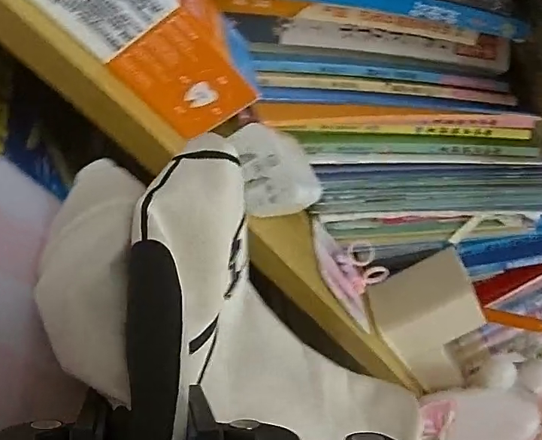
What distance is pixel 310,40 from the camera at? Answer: 11.3 inches
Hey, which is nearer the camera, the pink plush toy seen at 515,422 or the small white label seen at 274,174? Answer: The small white label
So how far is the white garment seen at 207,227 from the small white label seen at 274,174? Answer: 4.7 inches
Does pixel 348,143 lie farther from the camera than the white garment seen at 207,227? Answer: Yes
